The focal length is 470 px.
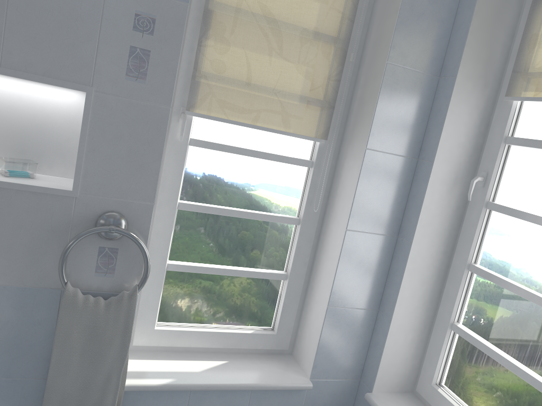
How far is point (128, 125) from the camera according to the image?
1528mm

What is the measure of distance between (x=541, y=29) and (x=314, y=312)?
138cm

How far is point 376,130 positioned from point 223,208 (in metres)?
0.68

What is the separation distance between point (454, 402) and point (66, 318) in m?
1.47

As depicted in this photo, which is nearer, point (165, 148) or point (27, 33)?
point (27, 33)

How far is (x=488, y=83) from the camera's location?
1835mm

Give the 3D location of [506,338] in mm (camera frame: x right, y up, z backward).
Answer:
(834, -479, -1663)

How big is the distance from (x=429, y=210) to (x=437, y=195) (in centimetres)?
7

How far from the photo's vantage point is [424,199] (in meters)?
1.86

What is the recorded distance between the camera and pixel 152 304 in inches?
74.3

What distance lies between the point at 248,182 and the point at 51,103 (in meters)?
0.78

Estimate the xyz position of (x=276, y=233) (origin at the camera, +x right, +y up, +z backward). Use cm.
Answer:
(2, -13, -202)

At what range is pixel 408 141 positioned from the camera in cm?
189

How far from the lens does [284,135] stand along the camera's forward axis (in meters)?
1.89

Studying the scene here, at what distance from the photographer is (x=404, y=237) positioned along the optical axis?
194 centimetres

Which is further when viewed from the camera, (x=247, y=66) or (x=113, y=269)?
(x=247, y=66)

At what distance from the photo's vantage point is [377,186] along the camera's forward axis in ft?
6.20

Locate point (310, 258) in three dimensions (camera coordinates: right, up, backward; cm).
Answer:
(18, -25, -210)

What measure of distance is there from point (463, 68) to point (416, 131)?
0.95 feet

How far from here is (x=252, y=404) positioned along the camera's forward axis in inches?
75.9

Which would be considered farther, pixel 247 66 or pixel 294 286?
pixel 294 286

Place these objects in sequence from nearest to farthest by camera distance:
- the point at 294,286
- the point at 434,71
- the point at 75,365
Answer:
the point at 75,365
the point at 434,71
the point at 294,286

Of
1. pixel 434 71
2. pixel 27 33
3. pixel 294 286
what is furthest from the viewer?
pixel 294 286
